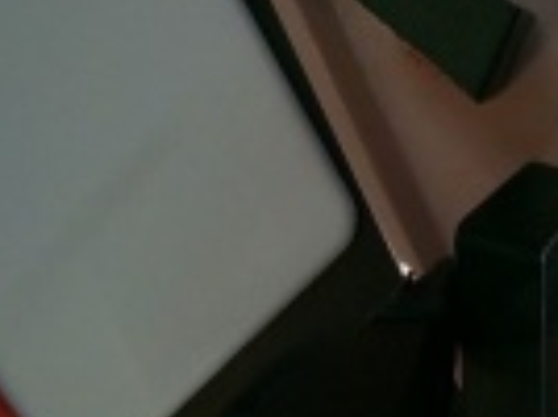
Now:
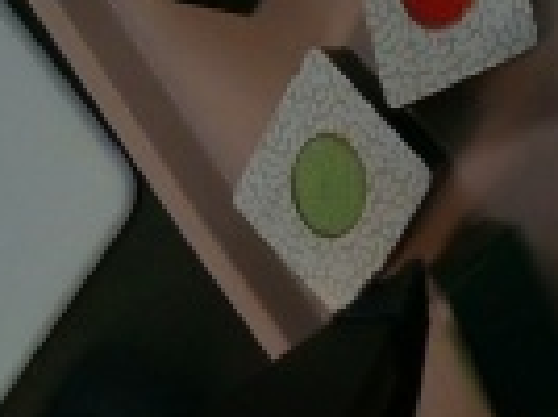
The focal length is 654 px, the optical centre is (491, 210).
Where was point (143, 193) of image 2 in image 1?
[364, 228]
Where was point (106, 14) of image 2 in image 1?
[353, 65]
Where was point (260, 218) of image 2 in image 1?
hidden
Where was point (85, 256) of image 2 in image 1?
[302, 275]
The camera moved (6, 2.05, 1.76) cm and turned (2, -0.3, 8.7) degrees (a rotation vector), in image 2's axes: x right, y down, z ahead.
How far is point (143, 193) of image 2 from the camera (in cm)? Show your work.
Same point in image 1: (364, 228)
Lens distortion: small
With the camera's turn undone = (364, 228) rotated by (-2, 0.3, -8.7) degrees = (373, 270)
Parallax in x = 373 − 143 = 230 px
Pixels from centre = 373 − 491 = -118 px
Depth = (focal length × move right − pixels from centre × move ahead) ÷ parallax = (654 × 6 − (-118) × 1.76) ÷ 230 = (3924 − (-207.68)) ÷ 230 = 4131.68 ÷ 230 = 18.0 cm
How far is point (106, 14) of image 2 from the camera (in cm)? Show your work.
Same point in image 1: (353, 65)
Lens distortion: small, but non-square pixels can throw off triangulation
Depth ≈ 17.2 cm
